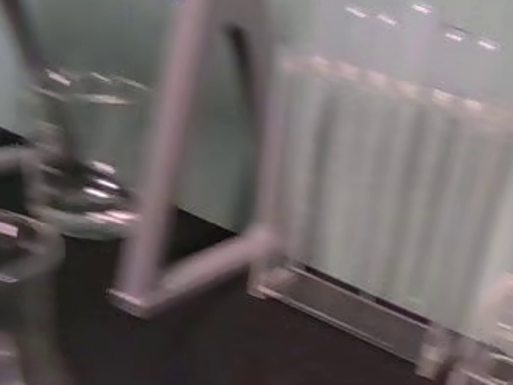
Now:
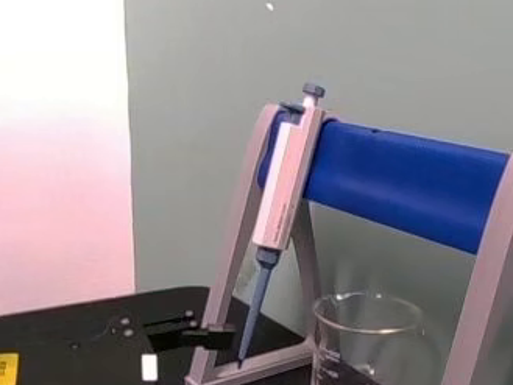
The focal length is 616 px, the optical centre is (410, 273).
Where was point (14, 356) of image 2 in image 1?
out of view
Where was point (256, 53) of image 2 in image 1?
out of view
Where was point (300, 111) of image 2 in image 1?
out of view
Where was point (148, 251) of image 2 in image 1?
out of view
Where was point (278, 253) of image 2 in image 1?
out of view
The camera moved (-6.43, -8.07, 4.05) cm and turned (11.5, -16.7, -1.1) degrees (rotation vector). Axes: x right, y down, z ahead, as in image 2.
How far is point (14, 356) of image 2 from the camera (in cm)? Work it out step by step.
Match in image 1: out of view, so can't triangulate
Depth by eye ≈ 33.5 cm
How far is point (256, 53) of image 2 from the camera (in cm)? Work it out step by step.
Match in image 1: out of view, so can't triangulate
Depth by eye ≈ 72.2 cm
